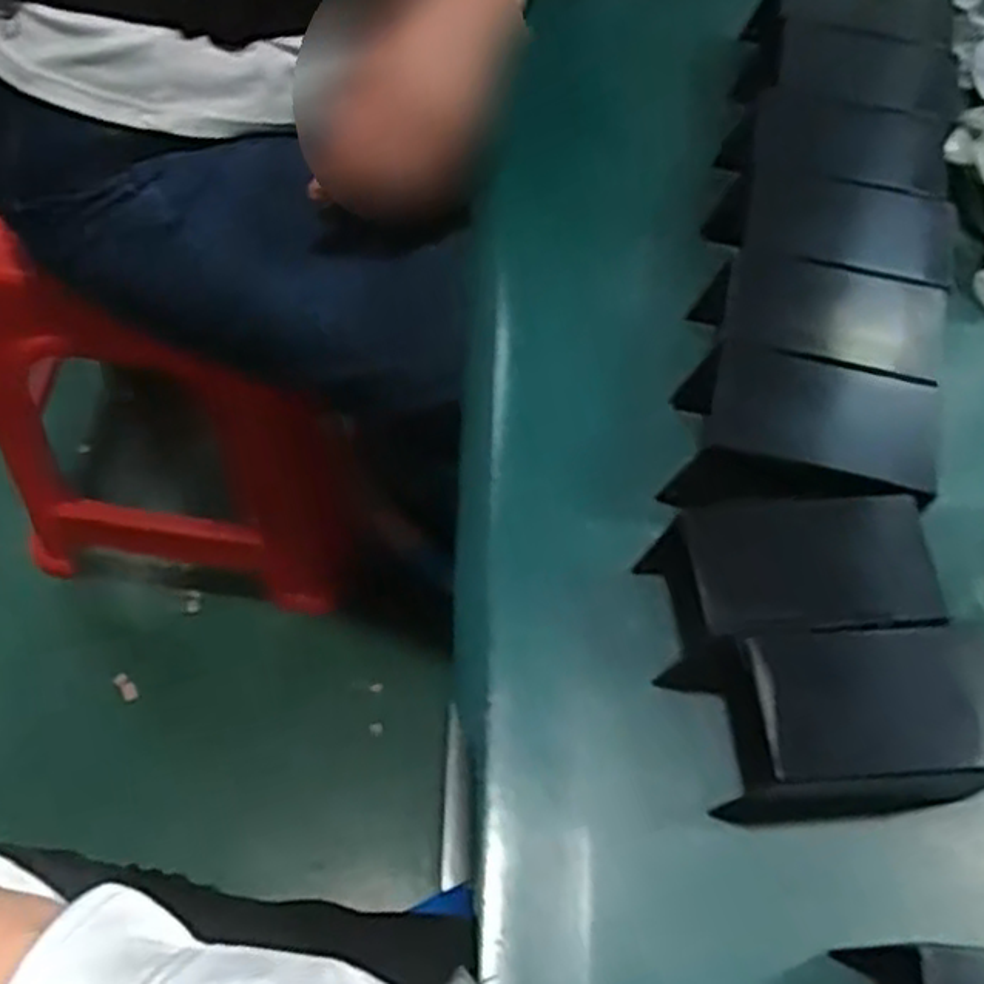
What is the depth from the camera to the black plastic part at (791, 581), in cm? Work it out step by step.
Edges: (655, 681), (944, 597)
Actual span across the view ≈ 12.3 cm
Span in the image = √((944 - 655)² + (681 - 597)²) = 301 px
Focal length ≈ 1040 px
Depth = focal length × actual span / span in the image = 1040 × 12.3 / 301 = 42.5 cm
